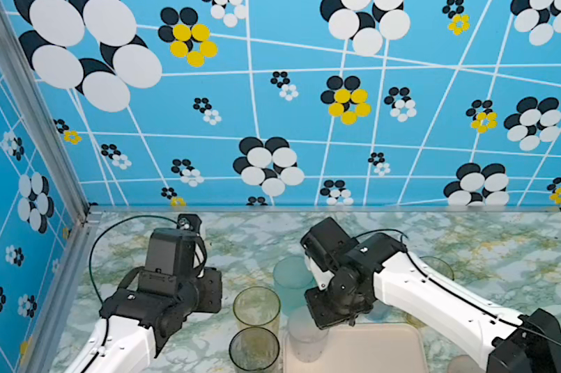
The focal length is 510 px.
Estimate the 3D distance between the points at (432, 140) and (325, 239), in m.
0.520
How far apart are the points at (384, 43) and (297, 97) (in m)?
0.198
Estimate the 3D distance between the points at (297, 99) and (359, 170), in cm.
23.8
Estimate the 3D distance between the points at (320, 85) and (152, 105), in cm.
34.8
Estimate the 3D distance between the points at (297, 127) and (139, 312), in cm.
64.4
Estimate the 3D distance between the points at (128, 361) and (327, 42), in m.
0.698
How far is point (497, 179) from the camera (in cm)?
121.2
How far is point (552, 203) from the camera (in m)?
1.256
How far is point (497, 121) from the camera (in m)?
1.084
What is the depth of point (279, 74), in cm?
101.0
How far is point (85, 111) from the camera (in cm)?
106.4
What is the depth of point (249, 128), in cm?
110.4
